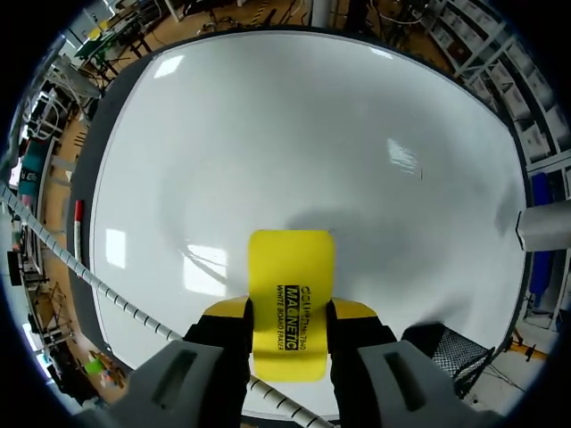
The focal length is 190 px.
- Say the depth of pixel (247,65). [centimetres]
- Maybe 18.4 centimetres.
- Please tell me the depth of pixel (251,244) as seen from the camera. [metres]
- That's 0.097 metres.
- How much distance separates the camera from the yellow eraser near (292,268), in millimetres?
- Depth: 95 millimetres.
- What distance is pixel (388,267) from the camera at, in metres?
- The camera is 0.162 metres from pixel (388,267).
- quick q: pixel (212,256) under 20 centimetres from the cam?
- yes
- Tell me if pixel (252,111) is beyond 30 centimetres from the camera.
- no
